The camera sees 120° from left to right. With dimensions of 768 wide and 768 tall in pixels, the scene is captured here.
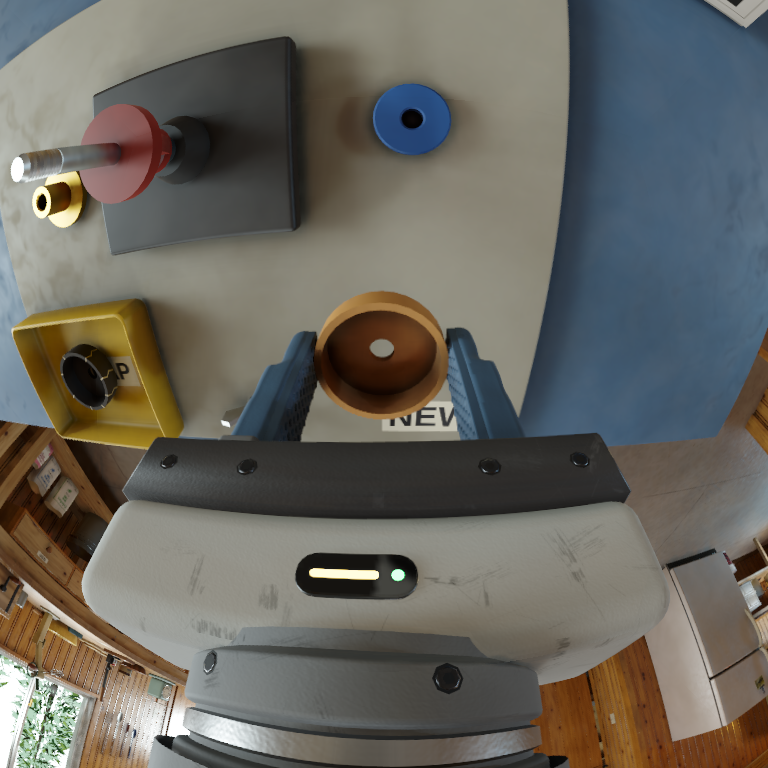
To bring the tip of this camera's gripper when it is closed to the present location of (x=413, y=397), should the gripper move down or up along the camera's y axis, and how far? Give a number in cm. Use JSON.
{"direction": "down", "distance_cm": 2.2}

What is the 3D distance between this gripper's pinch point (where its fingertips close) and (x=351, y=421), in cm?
11.8

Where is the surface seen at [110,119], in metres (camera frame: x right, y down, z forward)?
(-0.112, -0.108, 0.091)

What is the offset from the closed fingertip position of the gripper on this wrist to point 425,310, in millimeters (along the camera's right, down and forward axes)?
(18, -14, -17)

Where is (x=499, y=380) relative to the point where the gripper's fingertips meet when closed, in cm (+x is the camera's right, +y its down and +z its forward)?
(4.0, 1.5, -4.3)

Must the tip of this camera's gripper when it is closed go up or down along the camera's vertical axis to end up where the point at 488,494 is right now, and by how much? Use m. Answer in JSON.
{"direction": "down", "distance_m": 0.037}

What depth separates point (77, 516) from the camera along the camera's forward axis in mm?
1623

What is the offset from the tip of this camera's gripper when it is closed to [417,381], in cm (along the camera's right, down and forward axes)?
(1.7, 1.5, 0.8)

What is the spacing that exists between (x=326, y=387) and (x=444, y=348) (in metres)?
0.053

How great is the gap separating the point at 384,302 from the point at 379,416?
0.178 ft

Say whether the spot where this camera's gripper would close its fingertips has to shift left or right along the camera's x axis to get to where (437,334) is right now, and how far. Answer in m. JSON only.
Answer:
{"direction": "right", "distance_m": 0.022}

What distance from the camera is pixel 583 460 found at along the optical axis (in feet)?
0.227

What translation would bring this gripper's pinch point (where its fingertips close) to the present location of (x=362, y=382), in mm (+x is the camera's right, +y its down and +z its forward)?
(-9, 15, 9)

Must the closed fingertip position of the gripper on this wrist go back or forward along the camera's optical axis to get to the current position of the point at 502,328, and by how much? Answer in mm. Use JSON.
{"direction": "forward", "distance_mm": 63}

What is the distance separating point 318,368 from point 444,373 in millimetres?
53

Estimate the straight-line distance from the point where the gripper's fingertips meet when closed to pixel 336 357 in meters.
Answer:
0.021

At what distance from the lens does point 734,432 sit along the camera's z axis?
1449mm

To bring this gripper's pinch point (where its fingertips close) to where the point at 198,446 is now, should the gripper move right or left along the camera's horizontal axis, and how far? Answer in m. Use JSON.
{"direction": "left", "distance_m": 0.043}

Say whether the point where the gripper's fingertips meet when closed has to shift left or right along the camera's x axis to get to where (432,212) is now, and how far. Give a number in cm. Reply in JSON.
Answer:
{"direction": "right", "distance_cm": 2.8}

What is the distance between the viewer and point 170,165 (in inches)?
5.48
